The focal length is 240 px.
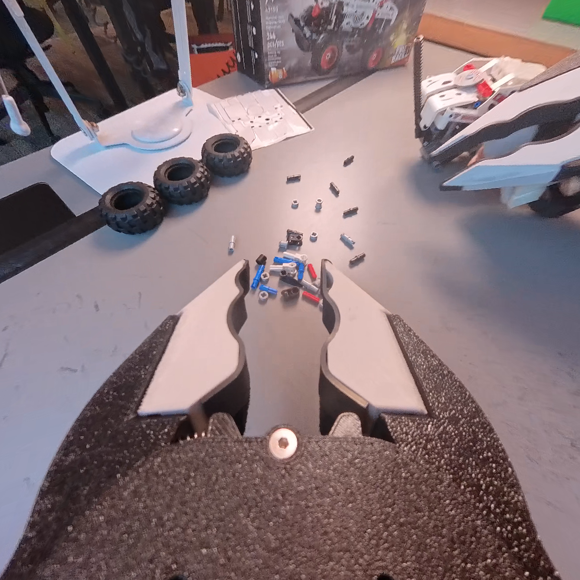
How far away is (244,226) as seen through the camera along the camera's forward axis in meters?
0.246

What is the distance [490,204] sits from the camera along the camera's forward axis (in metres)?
0.263

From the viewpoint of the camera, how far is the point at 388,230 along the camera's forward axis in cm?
24.5

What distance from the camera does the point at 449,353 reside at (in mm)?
184

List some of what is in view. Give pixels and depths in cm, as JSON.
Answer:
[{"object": "sticker sheet", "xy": [260, 117], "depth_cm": 33.8}, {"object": "short blue pin", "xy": [268, 288], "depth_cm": 20.7}]

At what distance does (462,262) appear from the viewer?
226 mm

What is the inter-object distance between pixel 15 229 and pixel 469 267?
43.9 centimetres

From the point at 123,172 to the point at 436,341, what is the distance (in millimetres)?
365

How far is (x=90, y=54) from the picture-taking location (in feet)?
4.208

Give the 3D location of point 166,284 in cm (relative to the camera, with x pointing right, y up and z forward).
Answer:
(-10.7, 0.5, 21.2)

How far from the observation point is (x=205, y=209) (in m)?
0.257

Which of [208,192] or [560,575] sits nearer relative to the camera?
[560,575]

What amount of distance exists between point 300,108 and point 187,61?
0.154 meters

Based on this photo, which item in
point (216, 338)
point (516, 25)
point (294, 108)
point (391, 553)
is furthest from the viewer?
point (516, 25)

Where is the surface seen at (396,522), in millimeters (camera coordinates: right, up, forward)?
(18, -40, 42)

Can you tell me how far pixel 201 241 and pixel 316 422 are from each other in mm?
185

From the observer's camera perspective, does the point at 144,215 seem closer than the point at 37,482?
No

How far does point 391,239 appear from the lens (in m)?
0.240
